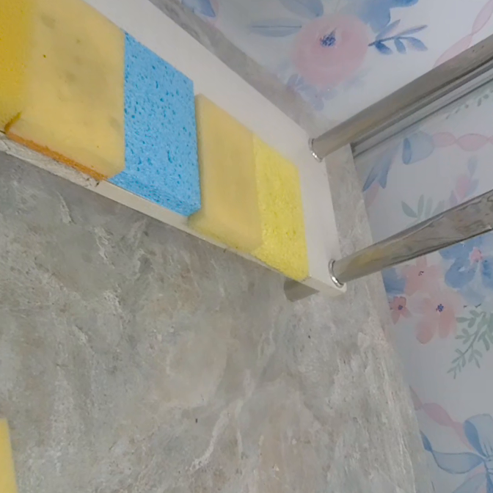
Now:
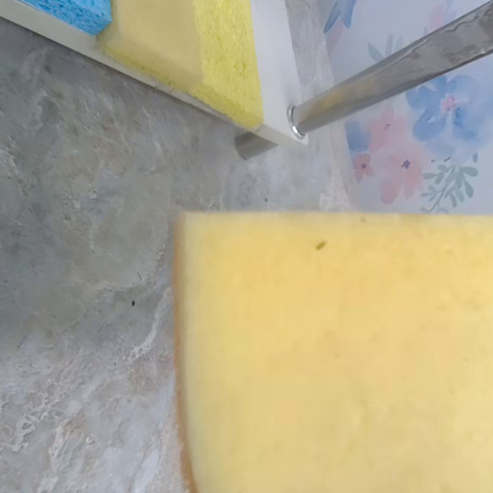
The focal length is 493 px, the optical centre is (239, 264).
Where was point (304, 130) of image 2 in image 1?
[343, 281]
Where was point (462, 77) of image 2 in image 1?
[488, 233]
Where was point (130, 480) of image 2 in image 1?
out of view
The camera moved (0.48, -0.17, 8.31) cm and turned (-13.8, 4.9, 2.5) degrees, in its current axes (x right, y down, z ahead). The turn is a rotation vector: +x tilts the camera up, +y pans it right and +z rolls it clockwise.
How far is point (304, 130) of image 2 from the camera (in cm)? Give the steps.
In image 1: (343, 281)
Lens distortion: small, but non-square pixels can throw off triangulation
Depth ≈ 47.0 cm
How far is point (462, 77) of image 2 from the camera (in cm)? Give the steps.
In image 1: (488, 233)
Lens distortion: small, but non-square pixels can throw off triangulation
Depth ≈ 72.8 cm
